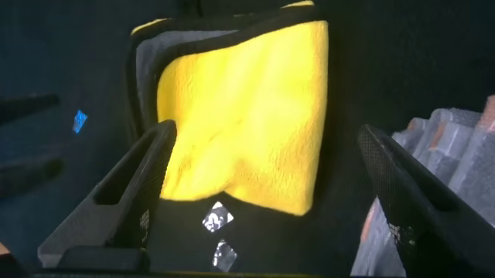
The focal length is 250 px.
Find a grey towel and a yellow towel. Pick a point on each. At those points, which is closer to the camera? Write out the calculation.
Grey towel: pixel (456, 143), depth ~ 15.2 cm
Yellow towel: pixel (247, 116), depth ~ 18.5 cm
Compare the depths: 15.2 < 18.5
Closer to the camera: grey towel
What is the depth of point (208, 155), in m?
0.20
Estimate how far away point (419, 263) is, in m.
0.08
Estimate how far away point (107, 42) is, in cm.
27.1
